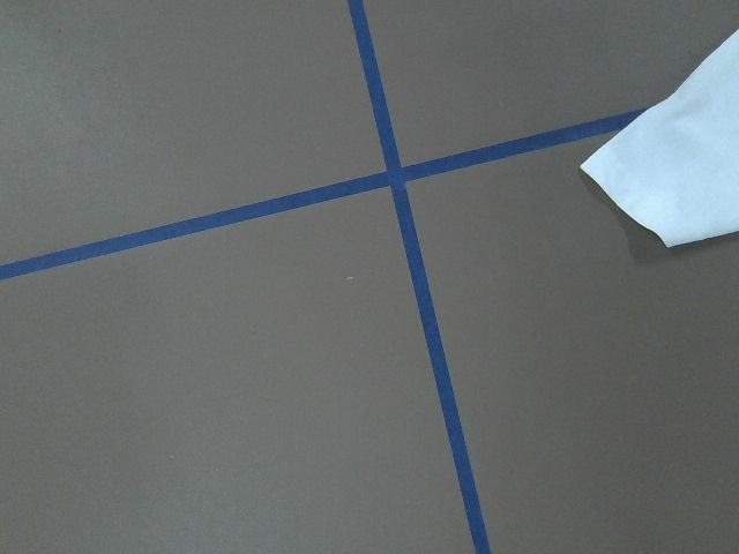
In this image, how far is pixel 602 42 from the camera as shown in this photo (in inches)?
14.08

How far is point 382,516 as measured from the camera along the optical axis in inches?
14.41

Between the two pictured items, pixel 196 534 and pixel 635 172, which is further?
pixel 196 534

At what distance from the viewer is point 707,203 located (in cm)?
34.4

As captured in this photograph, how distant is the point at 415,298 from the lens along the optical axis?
36.6 centimetres

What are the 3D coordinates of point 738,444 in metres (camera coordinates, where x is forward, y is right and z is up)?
(0.348, 0.240, -0.107)

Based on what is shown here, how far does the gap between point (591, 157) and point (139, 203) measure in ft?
1.024

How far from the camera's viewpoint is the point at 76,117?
0.385 meters

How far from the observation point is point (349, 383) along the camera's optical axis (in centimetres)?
36.8

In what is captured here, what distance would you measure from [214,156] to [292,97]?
6.9cm

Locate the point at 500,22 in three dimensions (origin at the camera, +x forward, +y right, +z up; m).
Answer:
(0.363, 0.088, 0.175)

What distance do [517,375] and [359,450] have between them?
0.119 m

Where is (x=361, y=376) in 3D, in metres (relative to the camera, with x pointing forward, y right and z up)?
(0.368, -0.006, -0.066)

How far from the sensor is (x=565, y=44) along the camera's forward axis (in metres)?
0.360

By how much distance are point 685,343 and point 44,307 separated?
1.453 ft

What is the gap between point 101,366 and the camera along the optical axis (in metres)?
0.382

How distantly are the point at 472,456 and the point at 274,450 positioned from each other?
0.446 feet

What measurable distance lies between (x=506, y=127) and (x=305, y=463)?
0.267 m

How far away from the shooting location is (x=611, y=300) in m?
0.355
